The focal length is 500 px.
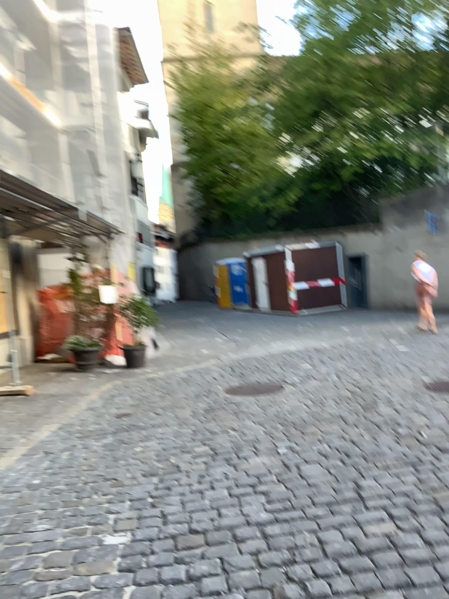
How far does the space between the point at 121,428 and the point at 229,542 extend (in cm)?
227

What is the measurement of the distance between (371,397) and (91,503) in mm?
2847

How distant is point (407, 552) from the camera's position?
7.44 feet

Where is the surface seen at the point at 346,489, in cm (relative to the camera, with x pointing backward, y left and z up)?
(-296, -73, -116)

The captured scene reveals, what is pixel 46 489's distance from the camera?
3.37 metres

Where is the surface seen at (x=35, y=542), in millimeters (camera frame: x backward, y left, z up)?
(-2670, 1005, -1332)

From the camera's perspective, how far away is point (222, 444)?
391 centimetres

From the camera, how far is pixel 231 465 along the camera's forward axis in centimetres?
348

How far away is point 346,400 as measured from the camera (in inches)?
190

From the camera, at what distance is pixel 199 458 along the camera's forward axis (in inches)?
144

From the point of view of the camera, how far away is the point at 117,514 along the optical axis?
9.51 feet

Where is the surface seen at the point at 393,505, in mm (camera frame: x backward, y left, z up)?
(-2705, -915, -1147)

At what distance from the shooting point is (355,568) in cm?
219

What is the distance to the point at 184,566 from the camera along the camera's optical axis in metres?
2.34
